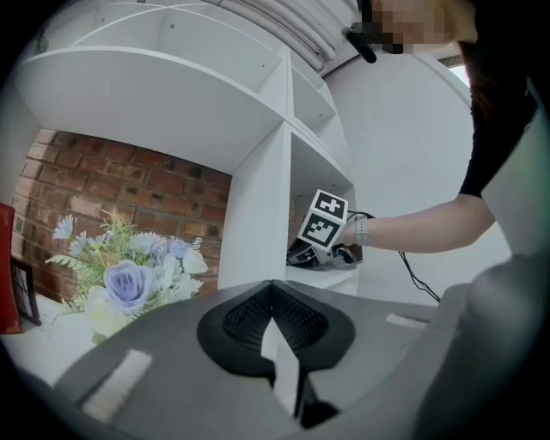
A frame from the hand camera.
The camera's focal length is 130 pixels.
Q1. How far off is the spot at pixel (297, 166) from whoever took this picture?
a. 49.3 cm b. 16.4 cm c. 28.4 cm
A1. c.

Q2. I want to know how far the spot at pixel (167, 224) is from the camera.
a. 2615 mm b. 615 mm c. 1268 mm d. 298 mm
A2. d.

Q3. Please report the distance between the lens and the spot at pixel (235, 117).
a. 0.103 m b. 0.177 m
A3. b.

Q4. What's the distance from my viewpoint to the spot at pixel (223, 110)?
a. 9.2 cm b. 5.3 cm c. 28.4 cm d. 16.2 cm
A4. d.

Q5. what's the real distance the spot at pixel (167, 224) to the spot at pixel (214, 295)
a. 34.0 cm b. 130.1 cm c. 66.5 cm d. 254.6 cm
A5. a.

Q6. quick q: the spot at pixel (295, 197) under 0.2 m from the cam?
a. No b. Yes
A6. a.

